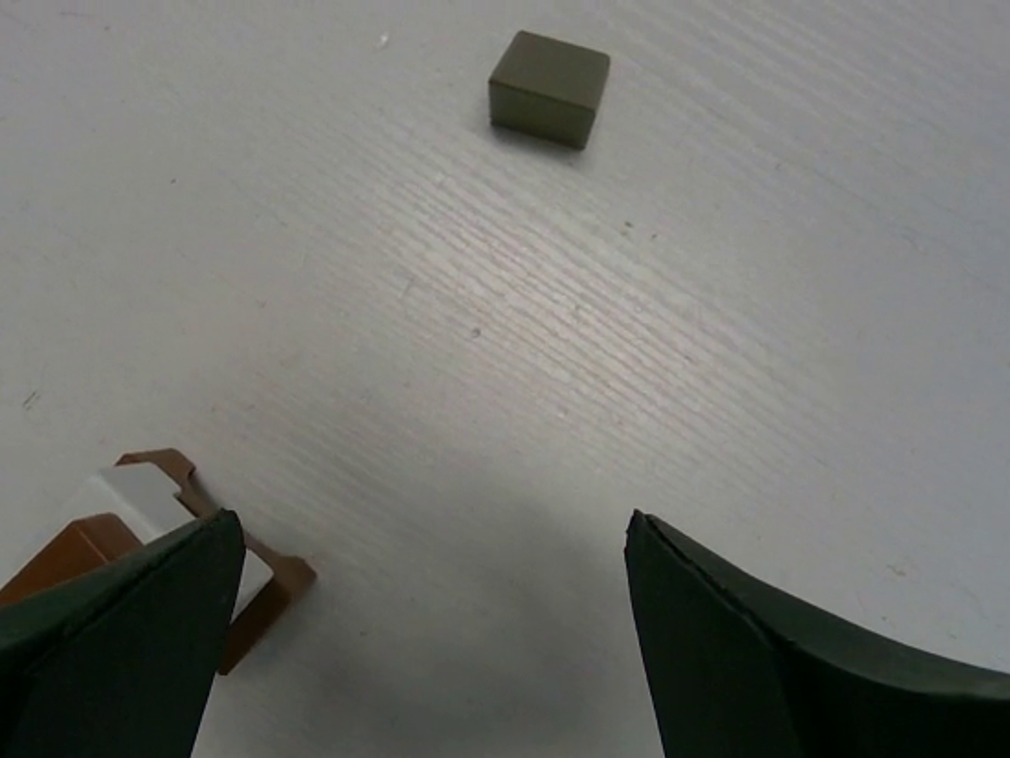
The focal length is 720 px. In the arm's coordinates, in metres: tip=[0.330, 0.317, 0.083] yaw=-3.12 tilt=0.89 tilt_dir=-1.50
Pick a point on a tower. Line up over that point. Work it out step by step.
Tower: at (151, 505)
Going straight down, the gripper lands at: (454, 507)
Offset right in the picture ≈ -0.067 m
Offset up in the picture ≈ 0.003 m
Picture right, in the arm's axes = (cos(yaw), sin(yaw)) = (cos(-3.12), sin(-3.12)) = (-1.000, -0.022)
Picture up, in the arm's axes = (-sin(yaw), cos(yaw)) = (0.022, -1.000)
Move = offset right * picture right + offset up * picture up = -0.067 * (-1.000, -0.022) + 0.003 * (0.022, -1.000) = (0.067, -0.002) m
Target = tip + move = (0.330, 0.317) + (0.067, -0.002) = (0.397, 0.315) m
Distance to move = sqrt(0.067^2 + (-0.002)^2) = 0.067 m
Lined up before the move (within 0.02 m)? 0.067 >= 0.02, so no
